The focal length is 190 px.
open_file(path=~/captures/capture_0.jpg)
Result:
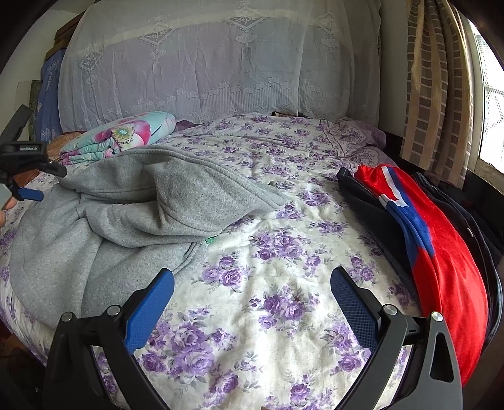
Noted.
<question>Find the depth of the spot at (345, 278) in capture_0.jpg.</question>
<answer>3.6 inches</answer>
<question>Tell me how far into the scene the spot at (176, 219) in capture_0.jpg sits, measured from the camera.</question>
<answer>6.9 inches</answer>
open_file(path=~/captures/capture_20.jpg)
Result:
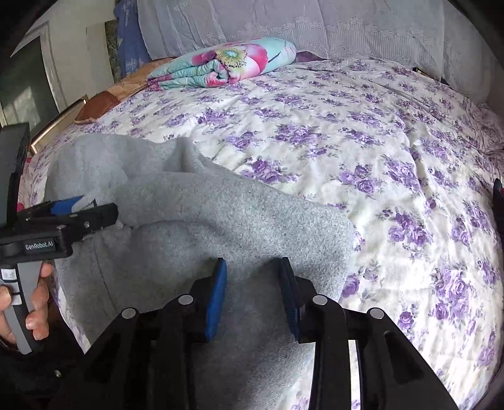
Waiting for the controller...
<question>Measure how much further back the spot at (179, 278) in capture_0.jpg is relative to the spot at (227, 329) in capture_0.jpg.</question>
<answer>1.3 inches</answer>
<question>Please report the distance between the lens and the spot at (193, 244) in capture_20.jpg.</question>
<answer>4.8 inches</answer>
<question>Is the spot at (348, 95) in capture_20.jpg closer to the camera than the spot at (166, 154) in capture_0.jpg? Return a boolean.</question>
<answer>false</answer>
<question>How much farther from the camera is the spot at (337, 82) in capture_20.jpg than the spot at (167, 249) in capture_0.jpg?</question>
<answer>10.3 inches</answer>
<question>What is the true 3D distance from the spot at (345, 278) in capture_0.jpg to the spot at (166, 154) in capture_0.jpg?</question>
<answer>8.6 inches</answer>
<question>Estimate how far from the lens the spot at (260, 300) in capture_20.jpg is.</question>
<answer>3.9 inches</answer>
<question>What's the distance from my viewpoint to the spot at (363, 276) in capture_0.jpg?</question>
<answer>7.8 inches</answer>
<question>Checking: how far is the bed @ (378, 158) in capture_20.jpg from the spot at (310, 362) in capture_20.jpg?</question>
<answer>9.3 inches</answer>
